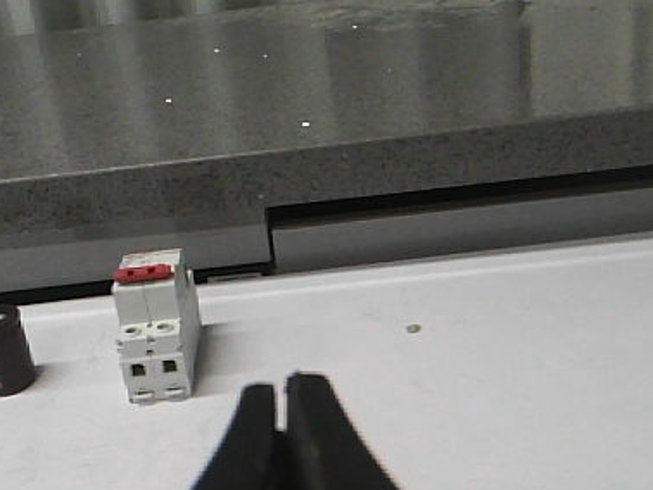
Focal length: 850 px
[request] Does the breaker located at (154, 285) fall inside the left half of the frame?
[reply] yes
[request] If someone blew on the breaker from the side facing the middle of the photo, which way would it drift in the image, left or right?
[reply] left
